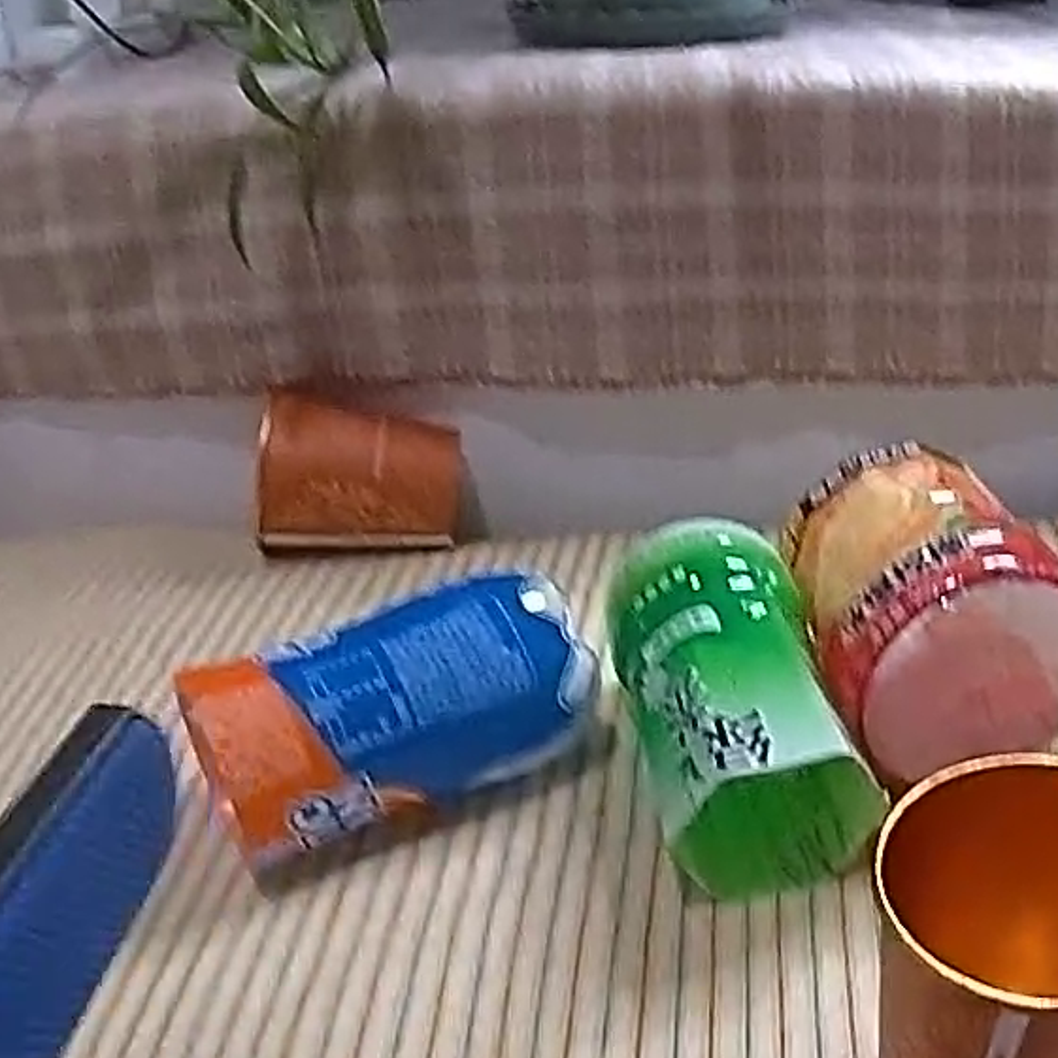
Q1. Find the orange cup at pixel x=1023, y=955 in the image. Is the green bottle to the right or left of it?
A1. left

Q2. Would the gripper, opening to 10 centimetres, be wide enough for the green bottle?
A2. Yes

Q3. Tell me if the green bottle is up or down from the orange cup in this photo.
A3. up

